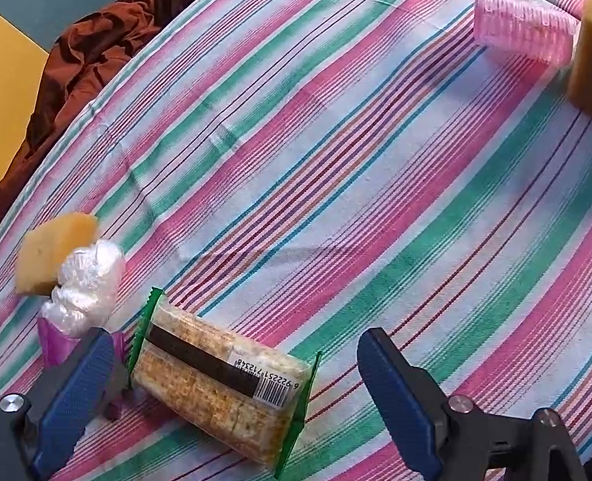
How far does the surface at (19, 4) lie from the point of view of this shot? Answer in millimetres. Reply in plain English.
The surface at (19, 4) has a depth from the camera of 463 millimetres.
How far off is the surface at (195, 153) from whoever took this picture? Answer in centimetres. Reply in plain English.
The estimated depth of the surface at (195, 153) from the camera is 22.9 centimetres.
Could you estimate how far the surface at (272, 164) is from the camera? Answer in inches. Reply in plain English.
From the viewpoint of this photo, the surface at (272, 164) is 8.0 inches away.
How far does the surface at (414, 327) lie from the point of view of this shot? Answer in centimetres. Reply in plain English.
The camera is separated from the surface at (414, 327) by 14.5 centimetres.
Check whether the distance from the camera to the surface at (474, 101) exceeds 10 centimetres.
yes
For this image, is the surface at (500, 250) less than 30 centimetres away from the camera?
yes
